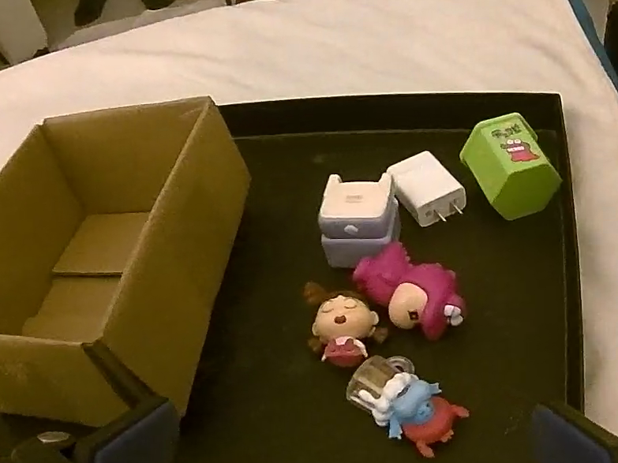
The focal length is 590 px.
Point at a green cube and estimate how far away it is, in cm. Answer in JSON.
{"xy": [512, 166], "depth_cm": 35.7}
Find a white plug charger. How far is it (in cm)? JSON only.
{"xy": [429, 189], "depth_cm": 39.5}
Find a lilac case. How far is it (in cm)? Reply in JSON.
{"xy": [358, 221], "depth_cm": 35.5}
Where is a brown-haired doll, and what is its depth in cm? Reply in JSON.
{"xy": [340, 323], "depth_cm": 32.4}
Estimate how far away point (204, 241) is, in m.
0.344
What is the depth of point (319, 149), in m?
0.477
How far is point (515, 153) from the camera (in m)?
0.362
